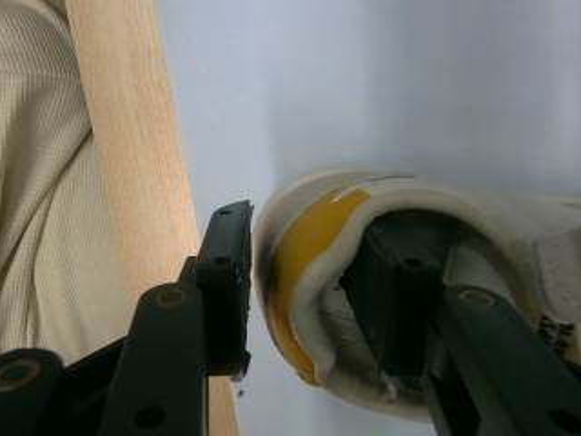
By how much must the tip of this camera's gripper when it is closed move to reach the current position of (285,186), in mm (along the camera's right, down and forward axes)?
(-2, -18, 30)

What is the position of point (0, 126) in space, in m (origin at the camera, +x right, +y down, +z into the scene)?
(-0.154, -0.049, 0.197)

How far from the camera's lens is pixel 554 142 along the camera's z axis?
0.453 ft

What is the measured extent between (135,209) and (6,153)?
100 mm

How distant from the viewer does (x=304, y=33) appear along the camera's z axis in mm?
133

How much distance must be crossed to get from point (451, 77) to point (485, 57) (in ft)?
0.040

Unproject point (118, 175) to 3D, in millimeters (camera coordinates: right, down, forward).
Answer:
(-73, -18, 163)

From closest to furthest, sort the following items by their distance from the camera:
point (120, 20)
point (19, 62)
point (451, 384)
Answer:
point (451, 384) < point (120, 20) < point (19, 62)

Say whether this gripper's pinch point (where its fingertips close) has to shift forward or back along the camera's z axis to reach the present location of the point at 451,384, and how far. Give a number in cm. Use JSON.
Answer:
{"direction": "back", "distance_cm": 3.9}

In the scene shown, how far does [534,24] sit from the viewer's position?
131mm

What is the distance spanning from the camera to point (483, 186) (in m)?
0.140

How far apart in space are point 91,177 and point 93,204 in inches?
0.66

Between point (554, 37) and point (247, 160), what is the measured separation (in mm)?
107

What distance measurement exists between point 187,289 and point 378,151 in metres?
0.091

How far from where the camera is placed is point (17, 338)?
213 mm

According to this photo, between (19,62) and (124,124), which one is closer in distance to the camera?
(124,124)

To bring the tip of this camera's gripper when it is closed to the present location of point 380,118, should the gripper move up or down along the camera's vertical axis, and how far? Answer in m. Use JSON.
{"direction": "up", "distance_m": 0.040}

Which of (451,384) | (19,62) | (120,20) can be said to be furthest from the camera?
(19,62)

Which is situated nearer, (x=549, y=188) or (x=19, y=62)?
(x=549, y=188)

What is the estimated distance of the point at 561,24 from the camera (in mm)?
131

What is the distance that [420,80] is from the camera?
0.135 m

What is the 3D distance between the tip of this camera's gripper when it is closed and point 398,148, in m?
0.055

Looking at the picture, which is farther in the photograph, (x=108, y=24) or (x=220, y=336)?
(x=108, y=24)

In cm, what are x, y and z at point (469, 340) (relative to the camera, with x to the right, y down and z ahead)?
(2.8, 1.9, 6.4)

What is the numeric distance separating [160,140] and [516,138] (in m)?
0.130

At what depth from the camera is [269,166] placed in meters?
0.142

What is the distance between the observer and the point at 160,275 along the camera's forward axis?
0.167 metres
